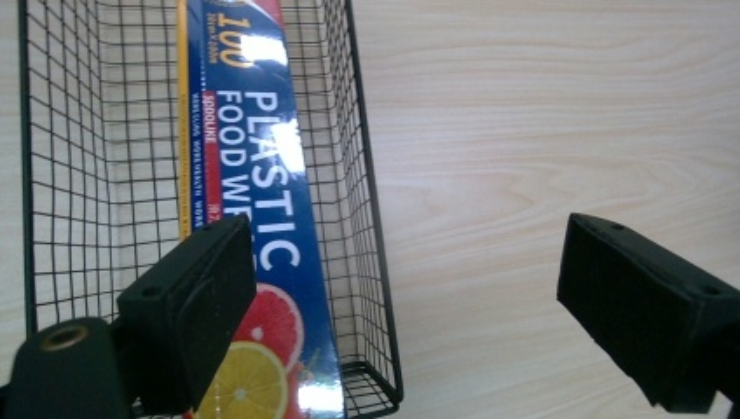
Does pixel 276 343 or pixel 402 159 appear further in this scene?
pixel 402 159

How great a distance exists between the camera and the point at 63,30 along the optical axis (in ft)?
0.66

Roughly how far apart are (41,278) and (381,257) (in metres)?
0.19

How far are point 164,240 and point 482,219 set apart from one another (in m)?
0.22

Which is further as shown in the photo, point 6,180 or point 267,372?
point 6,180

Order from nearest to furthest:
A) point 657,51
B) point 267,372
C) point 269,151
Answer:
point 267,372 < point 269,151 < point 657,51

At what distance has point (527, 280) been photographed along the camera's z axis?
0.29 m

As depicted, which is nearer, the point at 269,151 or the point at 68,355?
the point at 68,355

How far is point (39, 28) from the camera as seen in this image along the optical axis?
0.726ft

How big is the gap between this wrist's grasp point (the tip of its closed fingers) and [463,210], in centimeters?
17.8

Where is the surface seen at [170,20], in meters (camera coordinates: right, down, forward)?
(-0.133, -0.126, 0.250)

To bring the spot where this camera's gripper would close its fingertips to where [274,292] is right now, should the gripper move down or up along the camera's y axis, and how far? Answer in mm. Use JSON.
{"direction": "down", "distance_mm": 23}

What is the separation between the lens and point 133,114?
0.772 ft

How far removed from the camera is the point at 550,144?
30.8 centimetres

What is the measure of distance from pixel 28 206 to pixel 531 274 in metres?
0.30

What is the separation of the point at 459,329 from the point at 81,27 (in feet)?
1.03

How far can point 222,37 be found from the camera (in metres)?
0.17

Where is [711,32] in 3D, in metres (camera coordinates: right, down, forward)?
(0.335, -0.175, 0.371)

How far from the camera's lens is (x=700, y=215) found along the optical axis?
33.5 centimetres

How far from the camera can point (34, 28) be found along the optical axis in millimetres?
221

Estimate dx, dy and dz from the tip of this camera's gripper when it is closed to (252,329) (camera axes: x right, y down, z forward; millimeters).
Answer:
(-51, 35, 19)

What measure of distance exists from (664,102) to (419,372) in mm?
327

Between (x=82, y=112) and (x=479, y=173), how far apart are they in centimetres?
26.5

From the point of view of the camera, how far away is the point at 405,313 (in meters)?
0.26

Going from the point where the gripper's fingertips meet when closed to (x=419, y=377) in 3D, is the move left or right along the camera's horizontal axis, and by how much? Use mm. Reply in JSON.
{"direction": "right", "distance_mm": 24}

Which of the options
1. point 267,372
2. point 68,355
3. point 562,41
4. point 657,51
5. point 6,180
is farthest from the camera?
point 657,51

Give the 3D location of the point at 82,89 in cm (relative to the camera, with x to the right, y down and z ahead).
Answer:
(-17.3, -7.2, 22.6)
